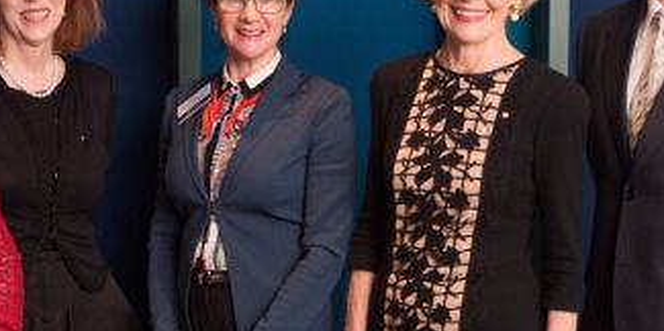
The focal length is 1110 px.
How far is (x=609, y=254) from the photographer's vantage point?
2.26 metres

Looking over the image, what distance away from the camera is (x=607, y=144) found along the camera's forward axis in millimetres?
2273

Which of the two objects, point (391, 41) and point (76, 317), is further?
point (391, 41)

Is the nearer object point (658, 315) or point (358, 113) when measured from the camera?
point (658, 315)

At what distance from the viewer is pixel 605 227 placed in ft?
7.49

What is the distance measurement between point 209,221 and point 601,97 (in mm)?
861

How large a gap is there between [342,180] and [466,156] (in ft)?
1.17

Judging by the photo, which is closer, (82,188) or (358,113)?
(82,188)

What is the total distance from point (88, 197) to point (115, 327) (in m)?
0.30

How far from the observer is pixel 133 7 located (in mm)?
2923

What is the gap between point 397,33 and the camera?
313cm

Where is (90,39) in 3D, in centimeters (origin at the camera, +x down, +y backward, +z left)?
(-31, -270, 59)

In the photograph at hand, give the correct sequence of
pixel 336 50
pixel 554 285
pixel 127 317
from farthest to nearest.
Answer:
pixel 336 50, pixel 127 317, pixel 554 285

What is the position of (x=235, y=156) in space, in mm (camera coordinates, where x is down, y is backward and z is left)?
(-20, -2359, 204)

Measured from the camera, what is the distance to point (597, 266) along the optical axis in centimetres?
232

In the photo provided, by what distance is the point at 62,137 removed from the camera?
2.45 metres

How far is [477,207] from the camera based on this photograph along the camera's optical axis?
215 cm

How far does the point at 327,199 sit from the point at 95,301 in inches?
22.6

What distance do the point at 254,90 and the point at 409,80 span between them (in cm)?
35

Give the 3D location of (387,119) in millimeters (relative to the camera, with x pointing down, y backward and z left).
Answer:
(-96, -2316, -114)

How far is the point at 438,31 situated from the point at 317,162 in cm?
91

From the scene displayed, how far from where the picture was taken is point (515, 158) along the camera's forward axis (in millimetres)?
2139

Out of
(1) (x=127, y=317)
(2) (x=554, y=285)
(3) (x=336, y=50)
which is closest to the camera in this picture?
(2) (x=554, y=285)
